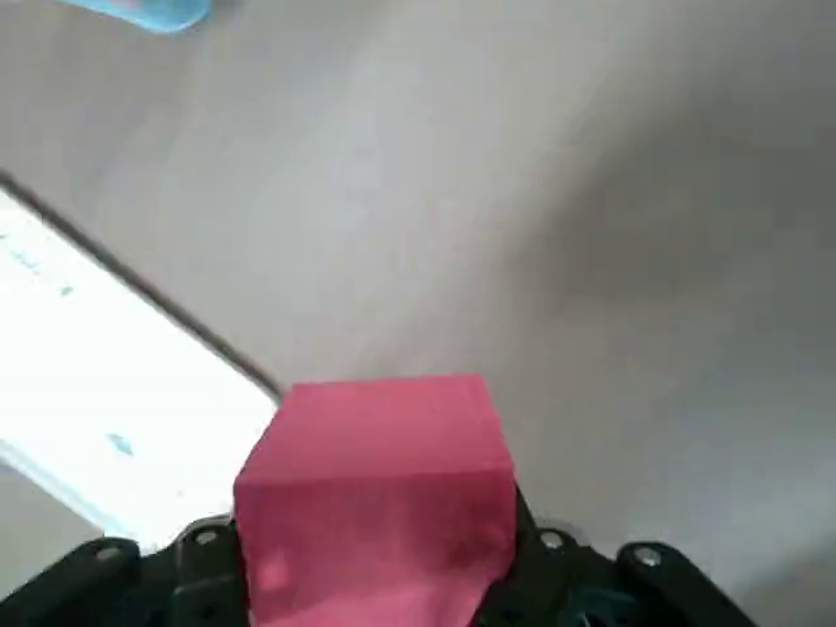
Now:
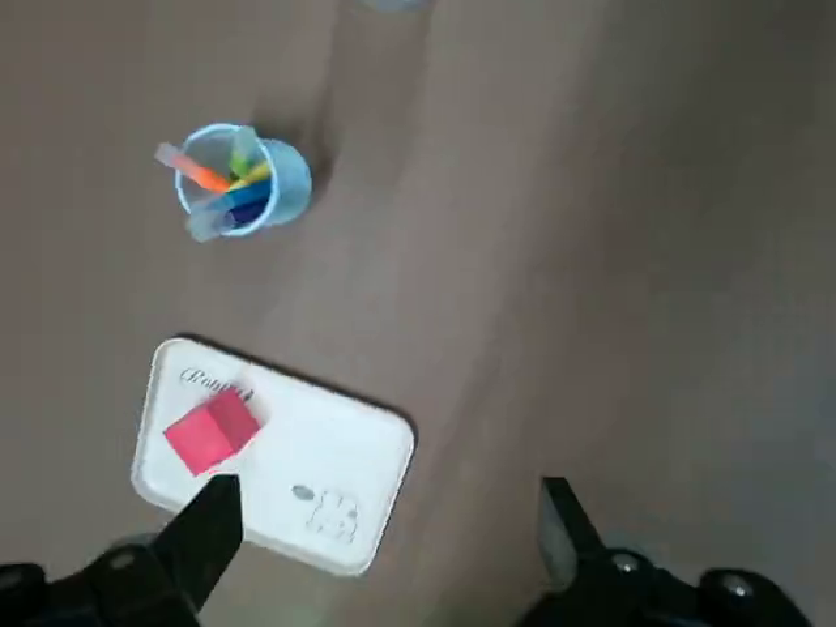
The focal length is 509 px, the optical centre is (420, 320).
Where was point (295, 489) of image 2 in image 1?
[117, 443]
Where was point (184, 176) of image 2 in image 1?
out of view
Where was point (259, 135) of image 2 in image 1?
out of view
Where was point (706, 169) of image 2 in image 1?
out of view
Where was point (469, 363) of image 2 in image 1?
[407, 364]
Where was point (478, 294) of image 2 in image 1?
[456, 263]
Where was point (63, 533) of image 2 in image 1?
out of view
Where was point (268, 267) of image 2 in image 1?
[132, 100]
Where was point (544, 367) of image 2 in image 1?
[519, 410]
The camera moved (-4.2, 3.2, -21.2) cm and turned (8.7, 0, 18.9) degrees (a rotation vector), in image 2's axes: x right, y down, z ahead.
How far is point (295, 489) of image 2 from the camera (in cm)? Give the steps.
Match in image 1: (117, 443)
Lens distortion: small
Without the rotation = (117, 443) rotated by (-8.7, 0, -18.9) degrees = (170, 627)
Disparity in y = 627 - 489 = 138 px
Pixels from centre = 627 - 320 = 307 px
Depth = (focal length * move down - pixels from centre * move ahead) / disparity = (509 * 3.2 - 307 * (-21.2)) / 138 = (1628.8 - (-6508.4)) / 138 = 8137.2 / 138 = 59.0 cm
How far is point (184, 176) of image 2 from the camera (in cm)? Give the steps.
Match in image 1: out of view, so can't triangulate
Depth by eye ≈ 42.5 cm
